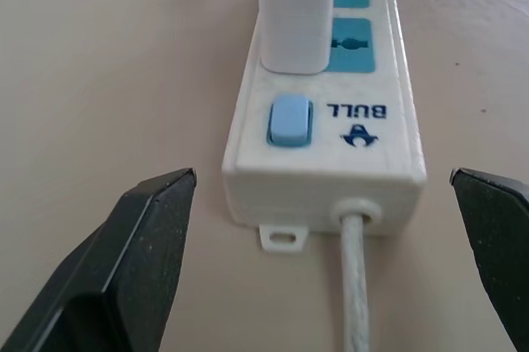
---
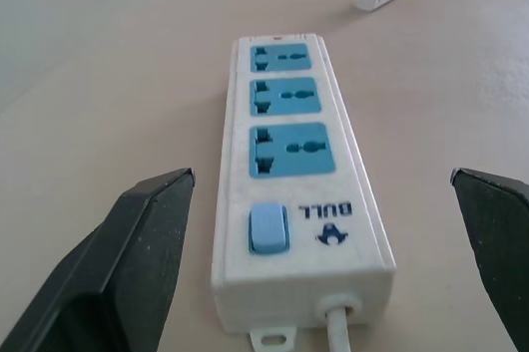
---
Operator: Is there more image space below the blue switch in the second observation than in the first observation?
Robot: no
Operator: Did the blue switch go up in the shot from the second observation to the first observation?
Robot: yes
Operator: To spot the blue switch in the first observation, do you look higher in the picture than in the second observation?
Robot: yes
